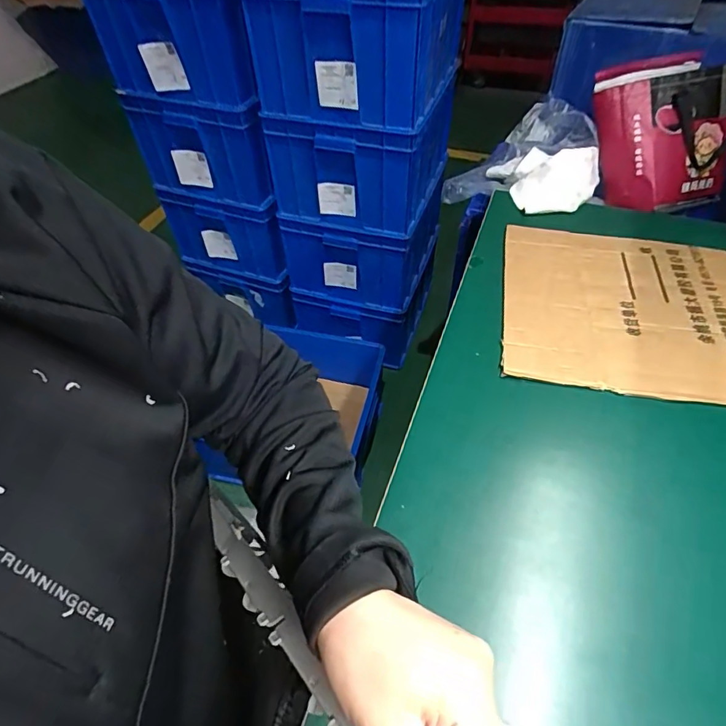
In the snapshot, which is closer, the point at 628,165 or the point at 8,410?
the point at 8,410

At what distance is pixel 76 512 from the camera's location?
19.2 cm

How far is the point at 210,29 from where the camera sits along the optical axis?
109.5 cm

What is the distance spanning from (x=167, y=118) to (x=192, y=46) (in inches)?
8.79

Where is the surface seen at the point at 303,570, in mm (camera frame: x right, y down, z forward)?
(-32, 112, 256)

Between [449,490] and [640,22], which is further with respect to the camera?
[640,22]

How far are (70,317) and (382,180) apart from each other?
114.3 cm

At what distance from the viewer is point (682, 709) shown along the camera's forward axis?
15.77 inches

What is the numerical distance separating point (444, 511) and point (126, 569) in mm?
377

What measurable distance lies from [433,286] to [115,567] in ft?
6.251

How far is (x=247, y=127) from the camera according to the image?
123.8 cm

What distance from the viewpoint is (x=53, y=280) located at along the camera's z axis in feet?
0.615

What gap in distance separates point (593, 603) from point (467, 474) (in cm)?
17.1

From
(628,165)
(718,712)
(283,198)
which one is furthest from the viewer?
(283,198)

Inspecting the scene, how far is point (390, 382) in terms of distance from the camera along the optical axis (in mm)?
1809

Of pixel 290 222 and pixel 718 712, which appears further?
pixel 290 222

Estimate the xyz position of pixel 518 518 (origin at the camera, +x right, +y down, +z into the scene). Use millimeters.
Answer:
(168, 167, 510)

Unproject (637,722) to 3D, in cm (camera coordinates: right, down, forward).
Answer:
(22.8, 29.8, 39.3)

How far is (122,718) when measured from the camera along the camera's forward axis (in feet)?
0.660

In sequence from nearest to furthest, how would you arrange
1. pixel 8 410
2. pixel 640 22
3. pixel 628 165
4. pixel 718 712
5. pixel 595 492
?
pixel 8 410, pixel 718 712, pixel 595 492, pixel 628 165, pixel 640 22

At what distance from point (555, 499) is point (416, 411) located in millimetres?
187

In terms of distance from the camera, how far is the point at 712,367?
0.621 metres

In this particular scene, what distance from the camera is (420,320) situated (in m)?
2.031
